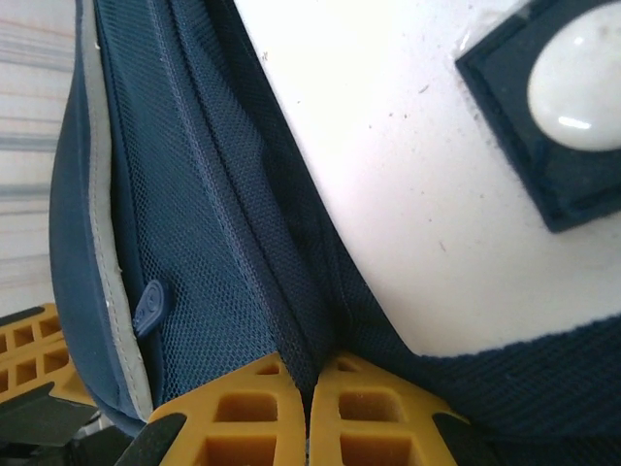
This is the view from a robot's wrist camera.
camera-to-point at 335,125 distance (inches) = 3.0
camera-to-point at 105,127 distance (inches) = 5.1
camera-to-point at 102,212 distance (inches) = 5.1
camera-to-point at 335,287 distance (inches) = 3.5
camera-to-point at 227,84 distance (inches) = 3.5
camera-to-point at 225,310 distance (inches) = 3.9
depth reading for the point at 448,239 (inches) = 2.6
